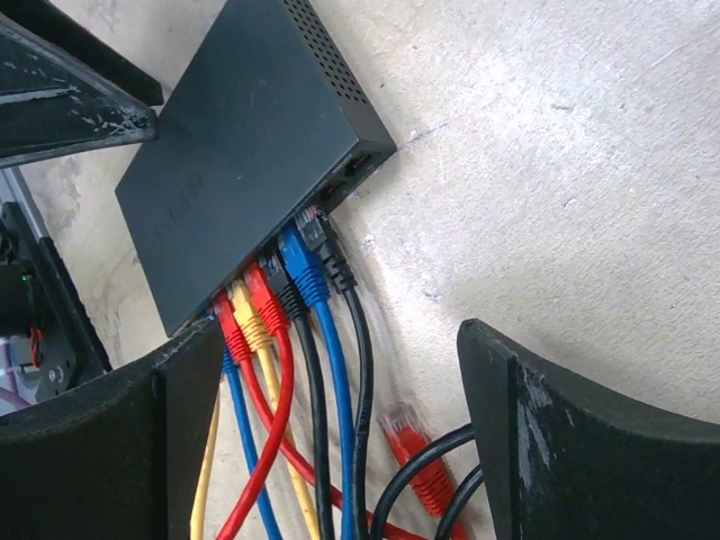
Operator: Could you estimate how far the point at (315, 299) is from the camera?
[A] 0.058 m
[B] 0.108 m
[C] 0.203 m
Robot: C
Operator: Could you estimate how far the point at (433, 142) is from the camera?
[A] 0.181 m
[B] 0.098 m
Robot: A
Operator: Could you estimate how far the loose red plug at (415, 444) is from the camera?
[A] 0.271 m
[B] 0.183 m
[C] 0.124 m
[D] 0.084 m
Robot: B
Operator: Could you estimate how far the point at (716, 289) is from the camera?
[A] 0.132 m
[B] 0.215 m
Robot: A
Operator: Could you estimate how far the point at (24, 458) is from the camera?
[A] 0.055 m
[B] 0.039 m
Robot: A
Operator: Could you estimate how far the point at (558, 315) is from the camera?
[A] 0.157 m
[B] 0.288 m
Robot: A
